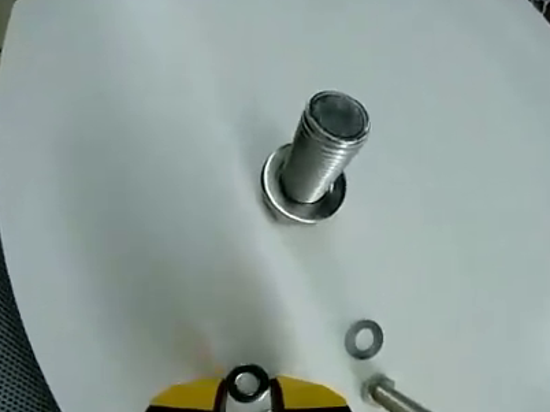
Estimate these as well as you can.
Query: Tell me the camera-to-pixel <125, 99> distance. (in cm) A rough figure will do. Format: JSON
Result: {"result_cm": 15}
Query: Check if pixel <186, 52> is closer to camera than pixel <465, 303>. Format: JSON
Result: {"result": false}
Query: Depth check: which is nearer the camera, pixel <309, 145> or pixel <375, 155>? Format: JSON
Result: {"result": "pixel <309, 145>"}
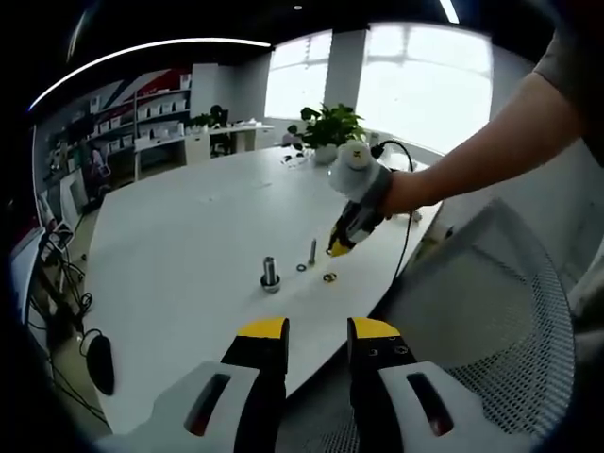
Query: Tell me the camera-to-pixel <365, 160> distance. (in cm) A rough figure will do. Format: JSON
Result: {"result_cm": 23}
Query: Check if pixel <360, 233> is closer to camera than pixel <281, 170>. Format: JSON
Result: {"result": true}
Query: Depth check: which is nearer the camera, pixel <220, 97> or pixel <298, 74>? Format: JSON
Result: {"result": "pixel <298, 74>"}
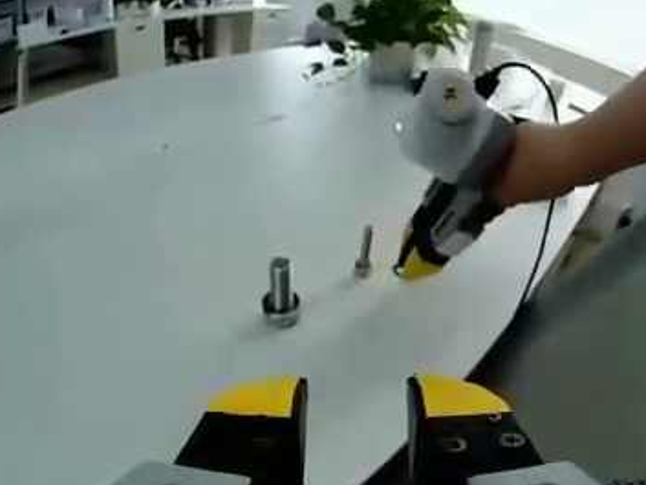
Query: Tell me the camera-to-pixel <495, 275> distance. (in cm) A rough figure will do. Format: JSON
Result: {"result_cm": 42}
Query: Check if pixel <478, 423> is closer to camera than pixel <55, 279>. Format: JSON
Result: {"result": true}
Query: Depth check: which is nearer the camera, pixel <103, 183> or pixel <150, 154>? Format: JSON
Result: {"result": "pixel <103, 183>"}
